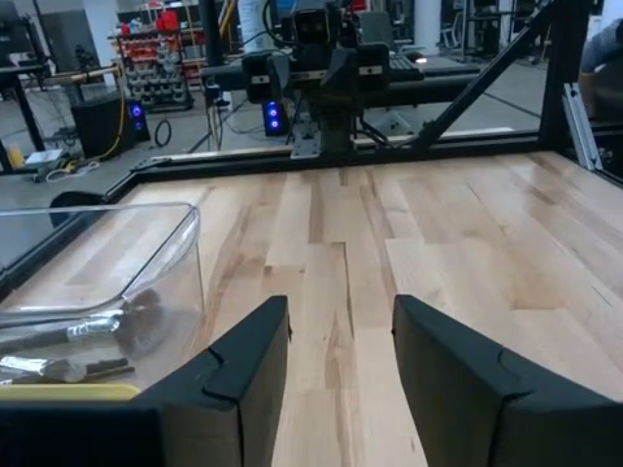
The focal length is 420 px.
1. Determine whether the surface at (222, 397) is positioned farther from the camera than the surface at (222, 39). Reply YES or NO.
NO
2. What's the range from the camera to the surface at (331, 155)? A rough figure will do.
74 centimeters
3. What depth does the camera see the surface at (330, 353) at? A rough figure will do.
32 centimeters
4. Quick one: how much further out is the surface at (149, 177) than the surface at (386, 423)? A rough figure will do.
50 centimeters
